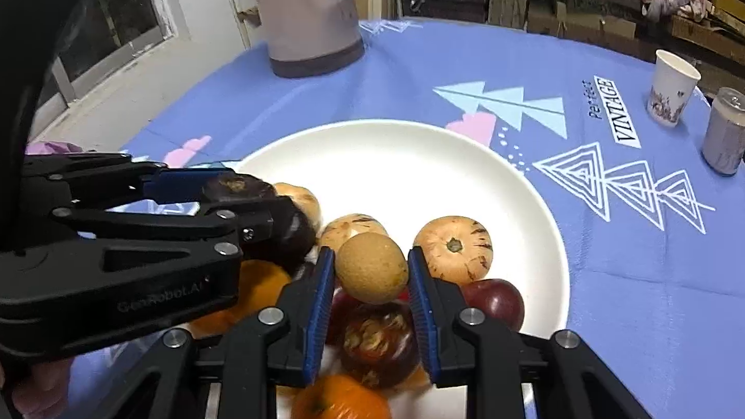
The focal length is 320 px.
the tan fruit @ (x=370, y=266) measured width = 2.5 centimeters
farther item, the dark fruit @ (x=496, y=298) vs the white plate = the white plate
the dark fruit @ (x=496, y=298)–the tan fruit @ (x=370, y=266) distance = 6.9 centimeters
